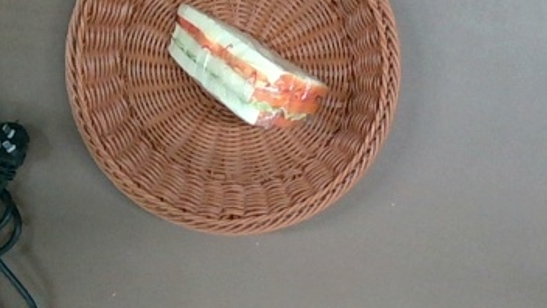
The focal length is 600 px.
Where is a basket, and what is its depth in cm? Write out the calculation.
Position in the image: (235, 179)
Edge pixels: (67, 66), (398, 66)
Span in pixels = 398 - 67 = 331 px
True span ~ 29.2 cm
Depth = focal length * true span / span in pixels = 600 * 29.2 / 331 = 52.9 cm
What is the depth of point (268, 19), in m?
0.557
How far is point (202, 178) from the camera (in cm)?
58.1
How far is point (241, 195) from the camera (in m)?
0.575
